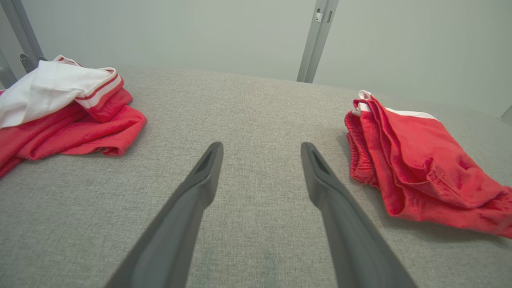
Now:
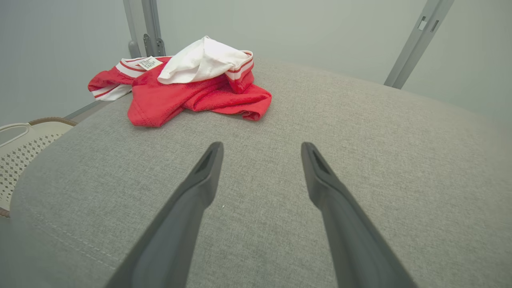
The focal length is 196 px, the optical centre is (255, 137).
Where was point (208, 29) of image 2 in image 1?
[102, 40]
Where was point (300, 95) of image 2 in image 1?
[188, 109]
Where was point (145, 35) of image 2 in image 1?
[22, 55]
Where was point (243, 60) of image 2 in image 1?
[99, 81]
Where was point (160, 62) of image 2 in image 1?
out of view
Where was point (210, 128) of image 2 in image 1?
[55, 179]
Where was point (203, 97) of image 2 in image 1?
[47, 138]
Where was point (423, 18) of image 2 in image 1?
[318, 10]
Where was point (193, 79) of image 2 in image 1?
[25, 119]
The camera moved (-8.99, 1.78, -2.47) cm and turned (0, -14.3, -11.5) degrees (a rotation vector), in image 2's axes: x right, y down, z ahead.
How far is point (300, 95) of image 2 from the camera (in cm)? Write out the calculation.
In image 1: (188, 109)
Lens distortion: small
Corrected for the turn = (188, 109) rotated by (0, 14.3, 11.5) degrees = (245, 103)
Disparity in x = 245 - 300 = -55 px
Pixels from centre = 245 - 255 = -10 px
Depth = (focal length * move right - pixels from centre * move ahead) / disparity = (196 * (-8.99) - (-10) * (-2.47)) / (-55) = (-1762.04 - 24.7) / (-55) = -1786.74 / (-55) = 32.5 cm
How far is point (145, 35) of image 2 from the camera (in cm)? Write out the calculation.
In image 1: (22, 55)
Lens distortion: too large to triangulate
Depth by eye ~ 87.5 cm
